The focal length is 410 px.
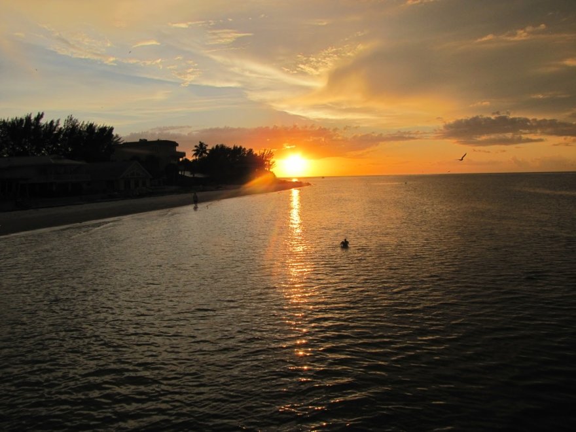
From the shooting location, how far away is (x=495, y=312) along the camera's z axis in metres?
17.2

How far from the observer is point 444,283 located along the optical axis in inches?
866

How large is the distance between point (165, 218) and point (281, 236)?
24235mm

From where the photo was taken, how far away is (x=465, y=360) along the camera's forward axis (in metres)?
12.8

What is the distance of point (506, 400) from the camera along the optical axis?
417 inches

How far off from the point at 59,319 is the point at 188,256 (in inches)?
557

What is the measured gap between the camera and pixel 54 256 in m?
30.6

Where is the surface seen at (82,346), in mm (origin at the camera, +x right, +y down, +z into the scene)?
(-7199, 4566, 14227)

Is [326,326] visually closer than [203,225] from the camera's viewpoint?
Yes

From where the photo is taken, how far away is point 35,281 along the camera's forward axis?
76.1 feet

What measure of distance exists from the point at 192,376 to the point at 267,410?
287 centimetres

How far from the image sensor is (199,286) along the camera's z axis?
2198 centimetres

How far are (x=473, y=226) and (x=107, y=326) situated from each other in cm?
4177

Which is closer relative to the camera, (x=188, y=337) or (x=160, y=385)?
(x=160, y=385)

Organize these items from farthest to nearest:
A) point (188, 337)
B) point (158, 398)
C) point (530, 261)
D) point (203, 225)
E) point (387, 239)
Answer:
point (203, 225)
point (387, 239)
point (530, 261)
point (188, 337)
point (158, 398)

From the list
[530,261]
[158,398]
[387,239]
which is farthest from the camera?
[387,239]

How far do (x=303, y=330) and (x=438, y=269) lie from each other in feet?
43.5

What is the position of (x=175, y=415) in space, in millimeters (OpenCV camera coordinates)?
(-2753, 4904, 9977)

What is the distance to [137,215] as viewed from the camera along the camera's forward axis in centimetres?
6259

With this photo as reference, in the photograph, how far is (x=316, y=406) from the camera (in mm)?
10398

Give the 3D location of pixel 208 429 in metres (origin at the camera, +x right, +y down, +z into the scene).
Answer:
(-1.84, 4.95, 9.42)

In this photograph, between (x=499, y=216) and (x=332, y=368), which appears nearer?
(x=332, y=368)

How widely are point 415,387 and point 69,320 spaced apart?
45.1 ft
